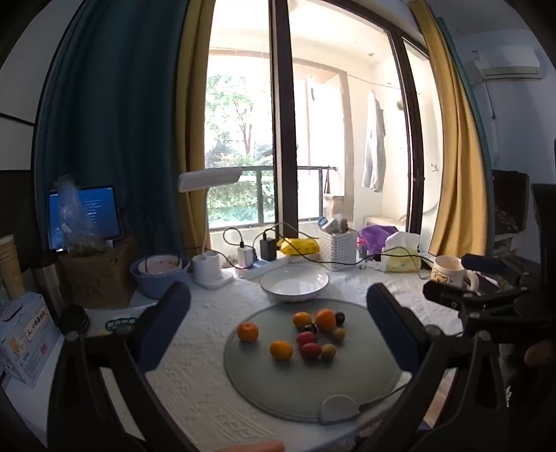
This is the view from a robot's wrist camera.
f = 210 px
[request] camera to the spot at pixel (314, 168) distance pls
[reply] about 239.7 centimeters
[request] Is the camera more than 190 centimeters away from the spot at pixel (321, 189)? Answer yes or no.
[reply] yes
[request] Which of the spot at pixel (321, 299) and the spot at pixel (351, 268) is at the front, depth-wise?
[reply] the spot at pixel (321, 299)
